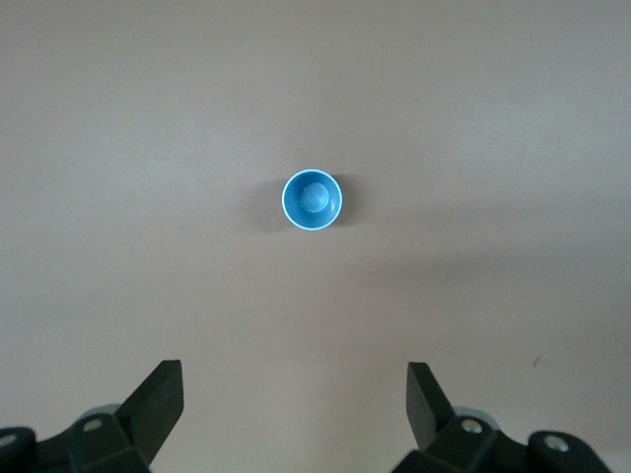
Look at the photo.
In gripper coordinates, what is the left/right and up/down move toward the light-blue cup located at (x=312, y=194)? 1 millimeter left, 95 millimeters up
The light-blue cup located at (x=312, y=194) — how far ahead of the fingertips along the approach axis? 433 millimeters
